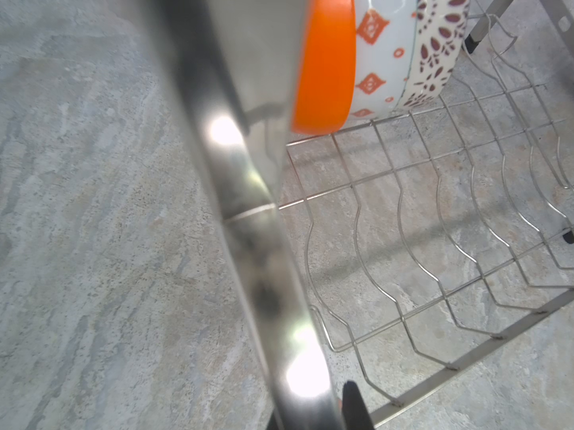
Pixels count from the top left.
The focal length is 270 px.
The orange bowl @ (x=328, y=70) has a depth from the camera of eleven centimetres.
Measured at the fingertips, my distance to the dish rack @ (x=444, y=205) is twenty-two centimetres.
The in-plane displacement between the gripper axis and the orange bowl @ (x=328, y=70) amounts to one centimetre right and ten centimetres up.
